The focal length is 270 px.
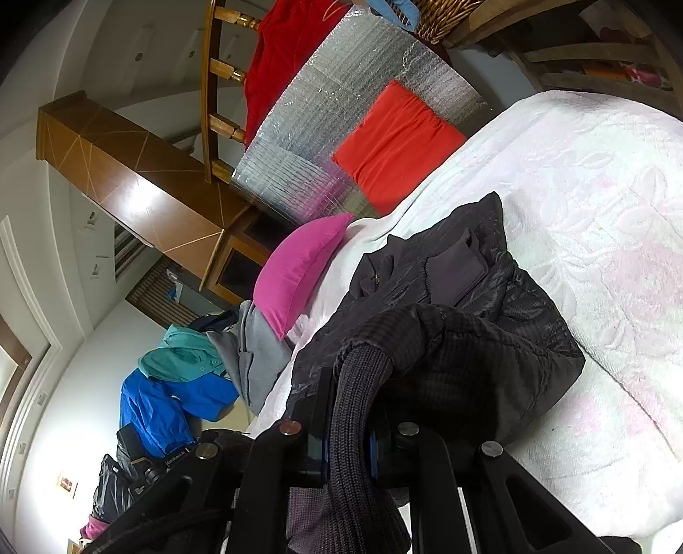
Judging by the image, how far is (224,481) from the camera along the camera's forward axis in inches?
2.25

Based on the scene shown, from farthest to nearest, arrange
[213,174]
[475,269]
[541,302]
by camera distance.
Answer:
[213,174]
[475,269]
[541,302]

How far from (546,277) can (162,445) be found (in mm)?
1006

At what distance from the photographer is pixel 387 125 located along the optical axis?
30.75 inches

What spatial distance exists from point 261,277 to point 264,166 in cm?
49.9

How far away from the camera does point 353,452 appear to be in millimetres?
68

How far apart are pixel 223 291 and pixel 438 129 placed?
1.181 meters

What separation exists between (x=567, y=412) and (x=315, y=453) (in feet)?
0.635

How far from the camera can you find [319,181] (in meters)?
1.064

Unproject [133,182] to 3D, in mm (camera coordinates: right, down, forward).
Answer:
(-960, -464, 937)

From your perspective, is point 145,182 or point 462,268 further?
point 145,182

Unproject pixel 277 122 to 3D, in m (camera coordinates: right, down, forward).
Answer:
(-0.244, -0.595, 0.905)

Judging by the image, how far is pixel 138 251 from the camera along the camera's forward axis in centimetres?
356.4

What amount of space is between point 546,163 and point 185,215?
4.042 ft

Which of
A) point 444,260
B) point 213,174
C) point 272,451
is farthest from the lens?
point 213,174

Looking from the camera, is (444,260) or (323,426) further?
(444,260)

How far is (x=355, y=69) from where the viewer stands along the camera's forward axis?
733mm

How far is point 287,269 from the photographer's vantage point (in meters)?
0.744

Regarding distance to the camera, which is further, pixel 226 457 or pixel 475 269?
pixel 475 269

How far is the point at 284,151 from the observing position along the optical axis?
989 mm

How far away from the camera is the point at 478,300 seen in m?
0.240

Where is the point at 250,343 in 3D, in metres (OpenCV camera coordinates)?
(-0.332, 0.235, 0.931)

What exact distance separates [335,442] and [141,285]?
5195mm
